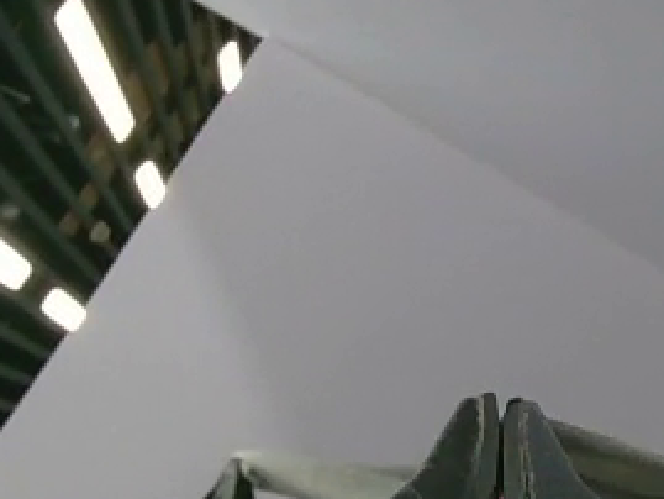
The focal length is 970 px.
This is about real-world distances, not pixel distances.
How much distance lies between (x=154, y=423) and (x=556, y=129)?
19.96 inches

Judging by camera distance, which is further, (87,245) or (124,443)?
(87,245)

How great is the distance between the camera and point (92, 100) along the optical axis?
3.85m

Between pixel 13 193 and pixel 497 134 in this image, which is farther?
pixel 13 193

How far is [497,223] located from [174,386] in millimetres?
391

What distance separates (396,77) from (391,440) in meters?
0.39

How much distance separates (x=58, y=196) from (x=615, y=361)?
332.6 cm

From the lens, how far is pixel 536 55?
823 millimetres

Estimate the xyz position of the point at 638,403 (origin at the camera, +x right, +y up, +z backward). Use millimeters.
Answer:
(345, -175, -1057)

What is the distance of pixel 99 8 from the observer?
3588 mm

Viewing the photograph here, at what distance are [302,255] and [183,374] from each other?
175mm

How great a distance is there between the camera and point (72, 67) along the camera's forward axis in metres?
3.68

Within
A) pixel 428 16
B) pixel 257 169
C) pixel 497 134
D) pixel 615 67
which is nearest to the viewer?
pixel 615 67

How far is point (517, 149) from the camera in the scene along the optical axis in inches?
40.11

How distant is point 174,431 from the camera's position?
1040mm

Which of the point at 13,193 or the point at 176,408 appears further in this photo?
the point at 13,193

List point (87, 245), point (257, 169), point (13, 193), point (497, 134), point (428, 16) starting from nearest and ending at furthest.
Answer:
point (428, 16), point (497, 134), point (257, 169), point (13, 193), point (87, 245)

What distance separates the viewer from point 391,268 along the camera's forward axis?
1.08 metres

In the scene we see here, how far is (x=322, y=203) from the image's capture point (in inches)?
43.08

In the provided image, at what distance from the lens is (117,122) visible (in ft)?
13.22

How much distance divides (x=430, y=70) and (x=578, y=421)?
416 millimetres

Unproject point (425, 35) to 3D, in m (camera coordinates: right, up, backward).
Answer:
(0.089, 0.198, -0.910)

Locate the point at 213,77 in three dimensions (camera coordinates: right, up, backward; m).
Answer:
(-0.486, 0.730, -4.334)
